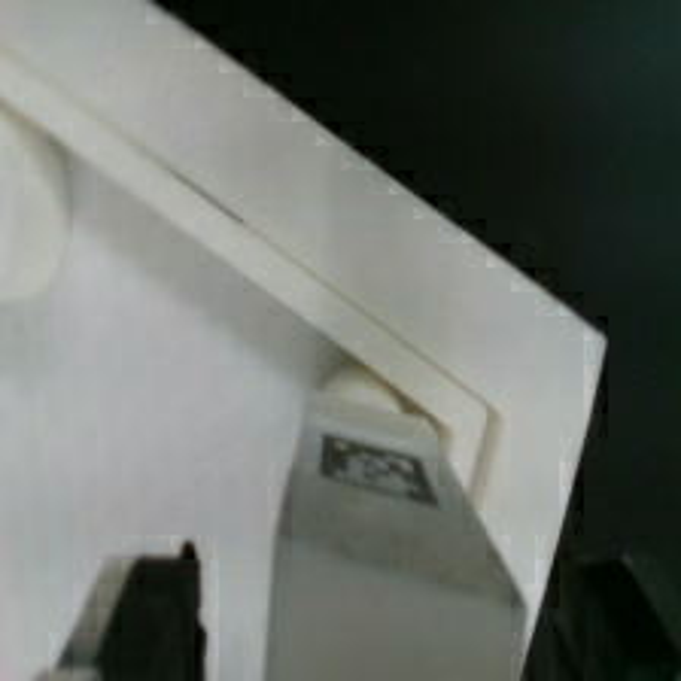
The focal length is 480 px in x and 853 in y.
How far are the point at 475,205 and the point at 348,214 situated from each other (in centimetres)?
4.7

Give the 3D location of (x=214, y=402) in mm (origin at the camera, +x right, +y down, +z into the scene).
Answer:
(-41, 12, 149)

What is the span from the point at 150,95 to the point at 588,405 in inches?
4.76

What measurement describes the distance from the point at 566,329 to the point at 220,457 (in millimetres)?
102

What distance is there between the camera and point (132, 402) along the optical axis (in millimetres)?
150

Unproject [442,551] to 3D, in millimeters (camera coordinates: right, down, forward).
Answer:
(13, 17, 66)

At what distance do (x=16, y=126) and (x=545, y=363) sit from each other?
14.7cm

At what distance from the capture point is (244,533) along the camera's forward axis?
152 mm

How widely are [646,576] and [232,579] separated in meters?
0.115

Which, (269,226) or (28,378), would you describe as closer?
(269,226)

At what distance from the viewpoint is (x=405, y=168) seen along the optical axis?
146 millimetres

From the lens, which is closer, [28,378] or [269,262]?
[269,262]

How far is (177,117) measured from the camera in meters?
0.123

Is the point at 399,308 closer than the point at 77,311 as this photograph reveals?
Yes

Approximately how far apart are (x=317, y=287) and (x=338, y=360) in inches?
1.15

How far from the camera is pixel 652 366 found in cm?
14.7

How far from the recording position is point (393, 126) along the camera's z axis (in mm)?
145

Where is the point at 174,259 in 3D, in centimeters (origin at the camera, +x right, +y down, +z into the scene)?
(-5.2, -1.3, 14.7)

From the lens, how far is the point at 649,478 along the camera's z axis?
15.0 centimetres

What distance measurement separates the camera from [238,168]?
0.399 ft

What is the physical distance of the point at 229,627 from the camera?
0.504 feet
